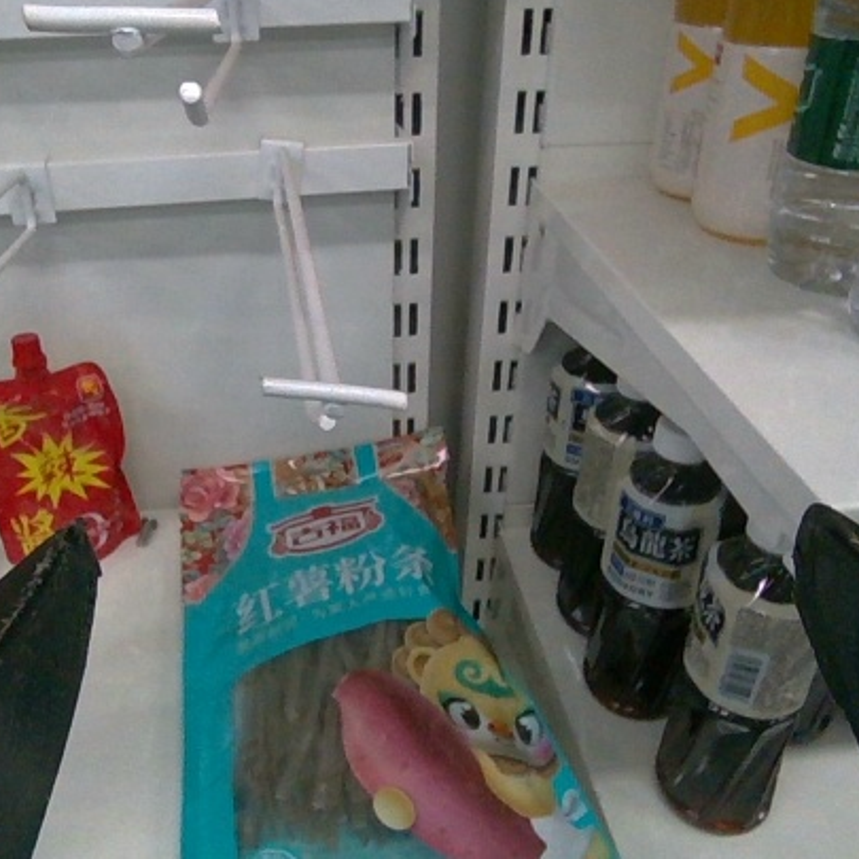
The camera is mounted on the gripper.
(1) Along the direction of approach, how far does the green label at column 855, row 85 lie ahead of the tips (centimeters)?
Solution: About 29.9 centimeters.
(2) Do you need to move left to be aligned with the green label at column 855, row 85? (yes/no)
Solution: No.
